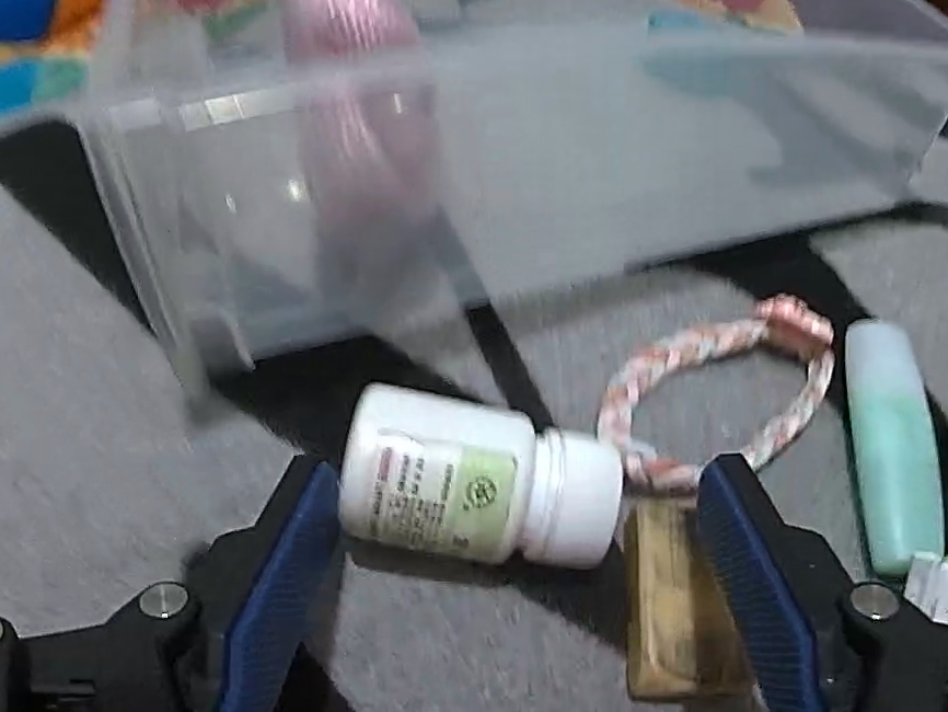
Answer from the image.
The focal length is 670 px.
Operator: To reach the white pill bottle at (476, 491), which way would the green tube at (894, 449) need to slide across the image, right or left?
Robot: left
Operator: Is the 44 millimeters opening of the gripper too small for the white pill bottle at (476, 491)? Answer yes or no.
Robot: No.
